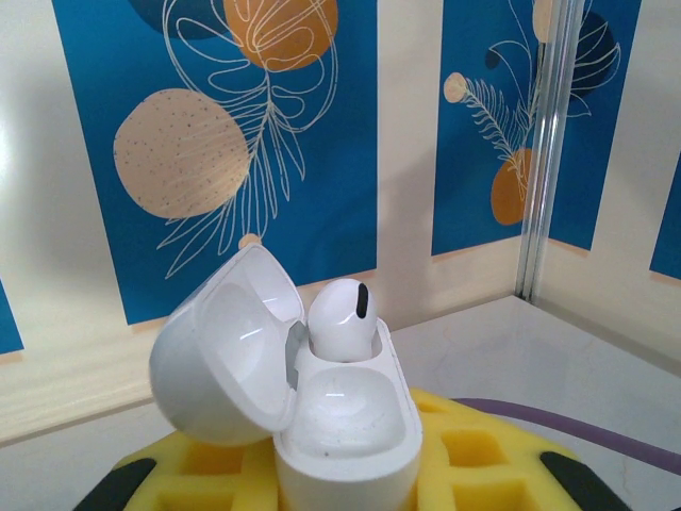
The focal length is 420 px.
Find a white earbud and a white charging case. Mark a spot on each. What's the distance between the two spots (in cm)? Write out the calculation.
White earbud: pixel (342, 319), depth ~ 7.8 cm
White charging case: pixel (239, 378), depth ~ 5.2 cm
Gap across the image ~ 1.3 cm
Depth gap = 7.8 - 5.2 = 2.6 cm
Distance = sqrt(gap across the image**2 + depth gap**2) = sqrt(1.3**2 + 2.6**2) = 2.9 cm
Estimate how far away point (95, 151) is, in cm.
51.4
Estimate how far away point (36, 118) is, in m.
0.478
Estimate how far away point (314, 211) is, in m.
0.678
